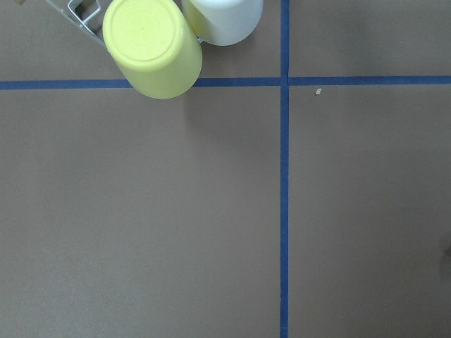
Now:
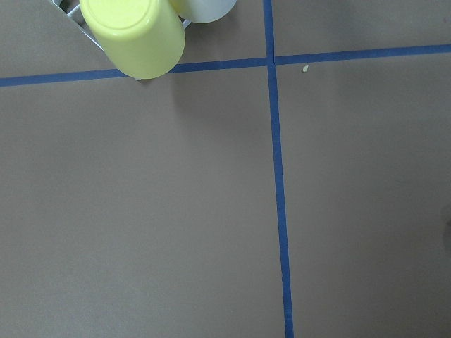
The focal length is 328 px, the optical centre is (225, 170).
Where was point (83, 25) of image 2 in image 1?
[98, 33]
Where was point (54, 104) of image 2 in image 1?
[65, 111]
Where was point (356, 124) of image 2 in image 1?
[364, 149]
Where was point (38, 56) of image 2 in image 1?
[50, 61]
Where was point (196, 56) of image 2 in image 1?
[209, 72]
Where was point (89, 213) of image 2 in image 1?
[95, 220]
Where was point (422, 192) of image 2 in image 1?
[423, 220]
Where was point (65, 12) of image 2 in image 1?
[81, 19]
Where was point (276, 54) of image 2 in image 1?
[290, 75]
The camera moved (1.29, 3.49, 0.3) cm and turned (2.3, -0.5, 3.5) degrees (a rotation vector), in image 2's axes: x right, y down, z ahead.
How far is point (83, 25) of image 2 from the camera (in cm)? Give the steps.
In image 1: (98, 33)
Lens distortion: small
With the camera's turn undone = (98, 33) rotated by (-2.3, 0.5, -3.5) degrees = (96, 56)
Disparity in y = 56 − 25 = 31 px
Pixels from centre = 56 − 170 = -114 px
Depth = (focal length × move down − pixels from centre × move ahead) ÷ disparity = (328 × 3.49 − (-114) × 0.3) ÷ 31 = (1144.72 − (-34.2)) ÷ 31 = 1178.92 ÷ 31 = 38.0 cm
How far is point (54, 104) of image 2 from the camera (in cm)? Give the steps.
In image 1: (65, 111)
Lens distortion: small
With the camera's turn undone = (65, 111) rotated by (-2.3, 0.5, -3.5) degrees = (67, 134)
Disparity in y = 134 − 104 = 30 px
Pixels from centre = 134 − 170 = -36 px
Depth = (focal length × move down − pixels from centre × move ahead) ÷ disparity = (328 × 3.49 − (-36) × 0.3) ÷ 30 = (1144.72 − (-10.8)) ÷ 30 = 1155.52 ÷ 30 = 38.5 cm
